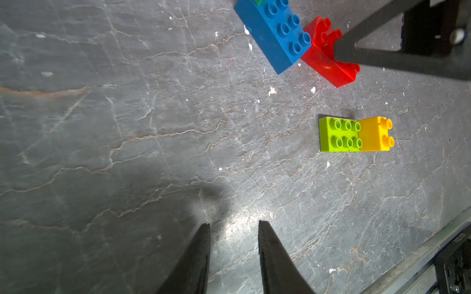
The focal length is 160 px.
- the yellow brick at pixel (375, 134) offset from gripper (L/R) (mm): 137 to the right
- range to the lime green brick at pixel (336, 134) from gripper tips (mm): 129
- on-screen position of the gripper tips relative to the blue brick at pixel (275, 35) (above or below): below
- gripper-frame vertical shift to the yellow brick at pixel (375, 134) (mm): 20 up
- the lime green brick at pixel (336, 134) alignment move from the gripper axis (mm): 98 to the right, then 21 up
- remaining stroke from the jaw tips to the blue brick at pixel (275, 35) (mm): 86
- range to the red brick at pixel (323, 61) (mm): 161
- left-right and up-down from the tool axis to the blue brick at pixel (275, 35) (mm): 31 to the right, then 98 up
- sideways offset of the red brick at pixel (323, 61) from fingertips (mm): 87 to the right
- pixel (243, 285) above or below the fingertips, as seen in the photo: below
